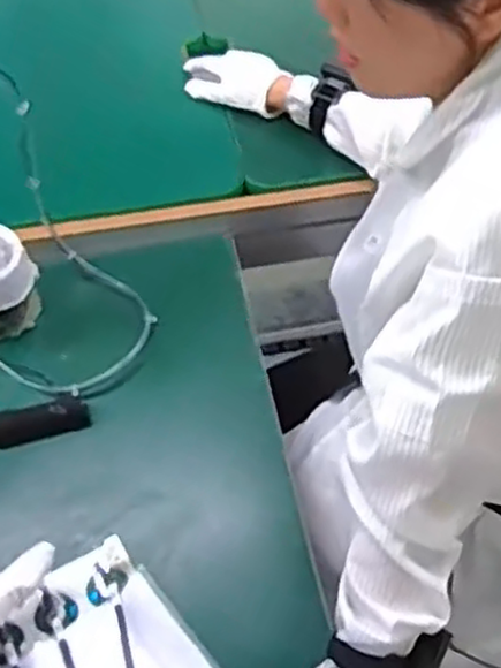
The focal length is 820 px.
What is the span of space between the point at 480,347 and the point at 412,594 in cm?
21.2

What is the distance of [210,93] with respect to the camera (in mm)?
1120

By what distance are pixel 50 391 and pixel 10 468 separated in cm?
9.5

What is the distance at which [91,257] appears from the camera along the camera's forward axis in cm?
100.6

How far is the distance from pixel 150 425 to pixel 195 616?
0.229 meters

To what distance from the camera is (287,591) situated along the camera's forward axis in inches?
31.30

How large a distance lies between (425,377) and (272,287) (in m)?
0.913

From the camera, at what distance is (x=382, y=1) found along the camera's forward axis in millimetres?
575

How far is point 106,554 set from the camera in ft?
2.129

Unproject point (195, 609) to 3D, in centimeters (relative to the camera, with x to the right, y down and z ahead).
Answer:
(-5.3, 26.3, 76.4)

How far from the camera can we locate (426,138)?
625 mm

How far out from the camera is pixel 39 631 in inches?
24.11

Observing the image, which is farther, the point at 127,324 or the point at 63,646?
the point at 127,324

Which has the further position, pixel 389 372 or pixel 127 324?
pixel 127 324

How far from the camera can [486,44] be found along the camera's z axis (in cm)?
58.2

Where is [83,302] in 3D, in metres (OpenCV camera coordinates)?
(-0.193, -0.034, 0.983)

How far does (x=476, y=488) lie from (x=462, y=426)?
79 millimetres

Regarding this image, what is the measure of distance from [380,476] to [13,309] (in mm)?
501

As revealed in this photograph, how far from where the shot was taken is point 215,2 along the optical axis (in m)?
1.344

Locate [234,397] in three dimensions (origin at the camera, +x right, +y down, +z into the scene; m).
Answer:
(-0.018, 0.073, 0.927)
